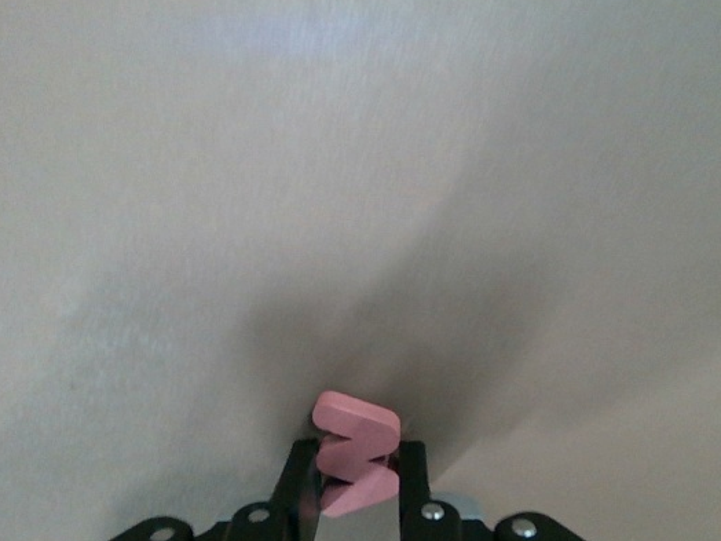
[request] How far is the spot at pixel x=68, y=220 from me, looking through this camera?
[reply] 14.5 centimeters
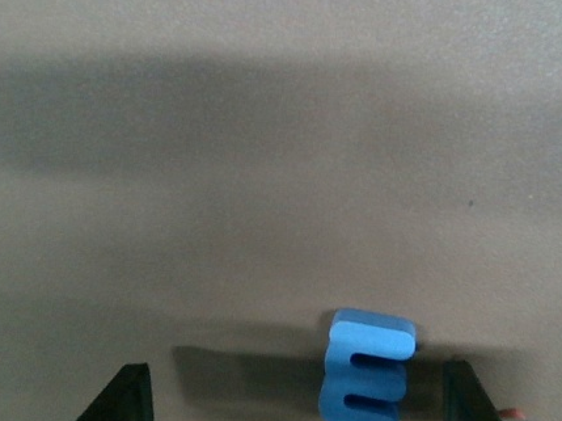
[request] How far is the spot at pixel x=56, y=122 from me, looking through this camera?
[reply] 15.0 centimeters
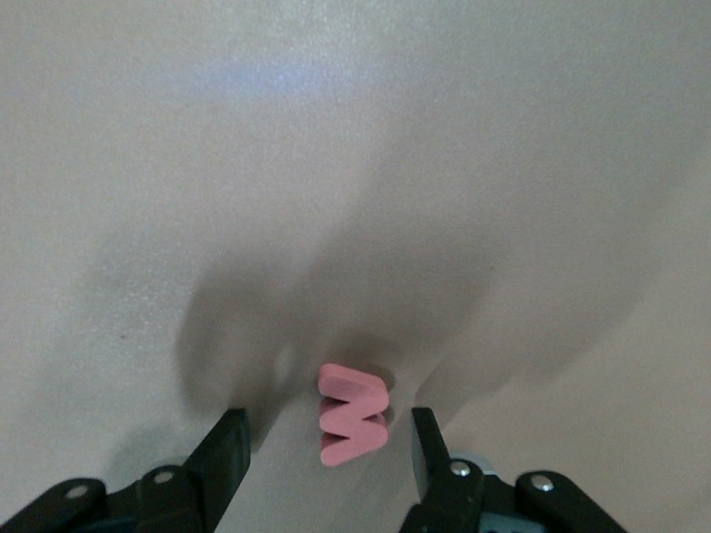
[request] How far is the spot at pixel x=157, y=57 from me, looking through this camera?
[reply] 12.0 centimeters
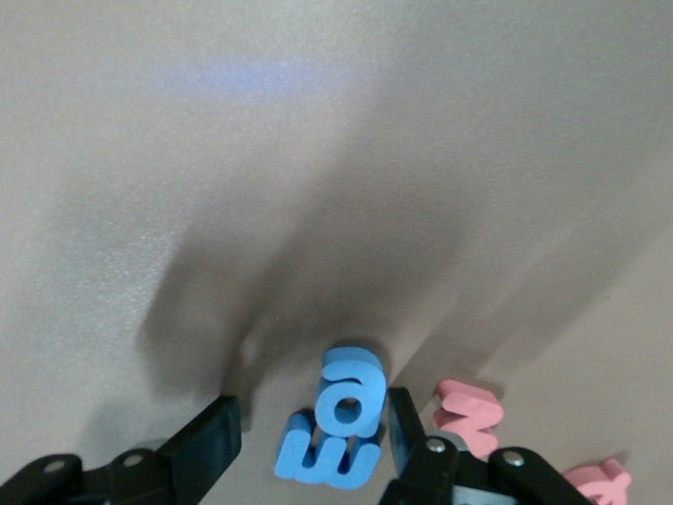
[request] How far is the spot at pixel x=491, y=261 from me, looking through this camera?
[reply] 13.6 centimeters
